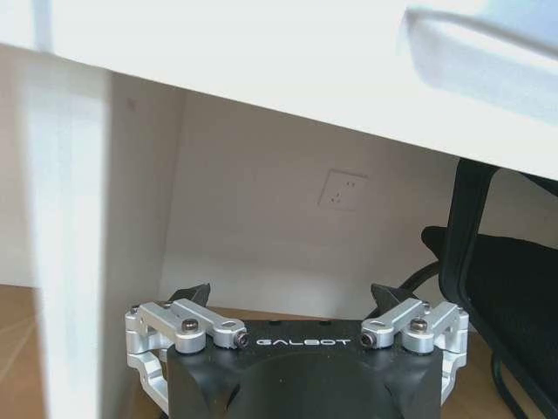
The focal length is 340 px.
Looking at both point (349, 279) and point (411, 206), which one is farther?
point (349, 279)

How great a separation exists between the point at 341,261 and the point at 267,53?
30.10 inches

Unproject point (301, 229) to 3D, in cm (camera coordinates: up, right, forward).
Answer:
(-4.0, 6.2, 80.1)

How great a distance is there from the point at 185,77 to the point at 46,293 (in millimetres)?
168

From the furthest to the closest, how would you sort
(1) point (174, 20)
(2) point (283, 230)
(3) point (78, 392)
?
(2) point (283, 230) > (3) point (78, 392) > (1) point (174, 20)

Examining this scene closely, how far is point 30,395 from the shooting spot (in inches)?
23.98

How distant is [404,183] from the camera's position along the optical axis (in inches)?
30.84

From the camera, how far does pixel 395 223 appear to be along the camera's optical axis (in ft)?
2.712

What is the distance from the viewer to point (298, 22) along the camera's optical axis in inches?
5.26

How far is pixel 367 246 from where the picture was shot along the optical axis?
2.780 feet

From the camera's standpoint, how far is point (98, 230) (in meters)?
0.193

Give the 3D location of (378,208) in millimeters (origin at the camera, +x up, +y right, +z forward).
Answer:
(9, 245, 802)

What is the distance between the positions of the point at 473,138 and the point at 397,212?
67.7 cm

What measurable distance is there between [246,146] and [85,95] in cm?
54.7

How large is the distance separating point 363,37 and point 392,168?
66.7 centimetres

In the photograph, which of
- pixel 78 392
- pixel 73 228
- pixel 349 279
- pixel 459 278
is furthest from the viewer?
pixel 349 279

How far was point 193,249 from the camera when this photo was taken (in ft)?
2.603

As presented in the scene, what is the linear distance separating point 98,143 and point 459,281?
1.569ft

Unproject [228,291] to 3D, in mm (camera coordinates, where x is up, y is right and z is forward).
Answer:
(-204, -117, 867)

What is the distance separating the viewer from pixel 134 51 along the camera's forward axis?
0.432 feet

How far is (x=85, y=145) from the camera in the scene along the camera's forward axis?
16.7 cm

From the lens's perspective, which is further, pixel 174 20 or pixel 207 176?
pixel 207 176

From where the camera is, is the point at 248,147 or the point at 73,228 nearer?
the point at 73,228
